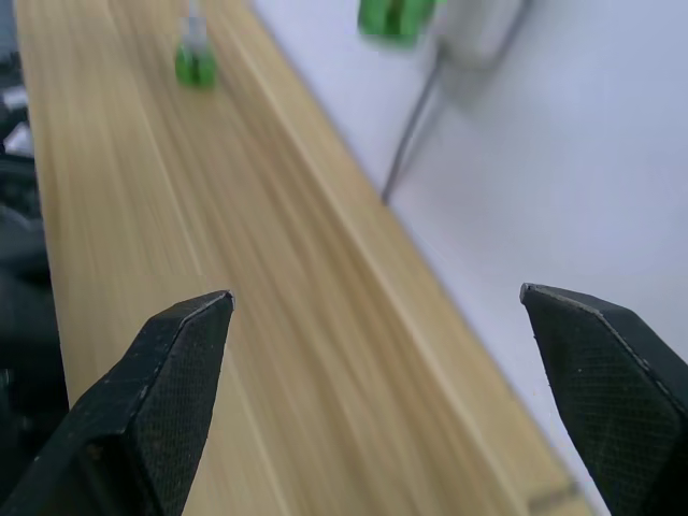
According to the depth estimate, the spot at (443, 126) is 13.5 inches from the camera.
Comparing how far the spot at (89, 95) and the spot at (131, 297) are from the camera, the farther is the spot at (89, 95).
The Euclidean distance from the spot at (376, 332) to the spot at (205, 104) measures 12.7 inches.
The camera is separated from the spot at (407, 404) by 12.3 inches.
